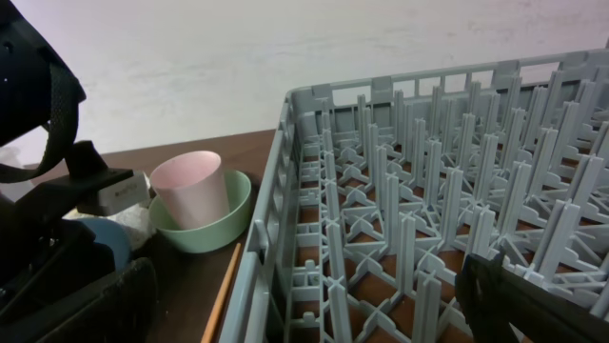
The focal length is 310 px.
Which side of the frame should the mint-green bowl at (205,236) be slid toward to align with the gripper?
=> right
With the gripper camera fixed, should the pink cup at (191,201) be shifted right or left to centre it horizontally?
=> right
